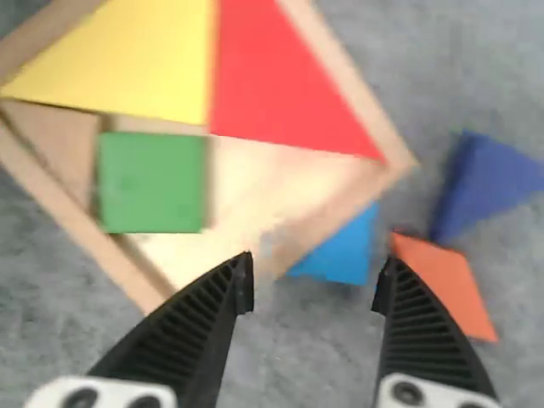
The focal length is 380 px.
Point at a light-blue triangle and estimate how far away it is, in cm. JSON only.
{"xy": [339, 251], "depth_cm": 15.6}
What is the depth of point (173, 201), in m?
0.143
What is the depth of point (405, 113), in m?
0.160
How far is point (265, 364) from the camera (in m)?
0.169
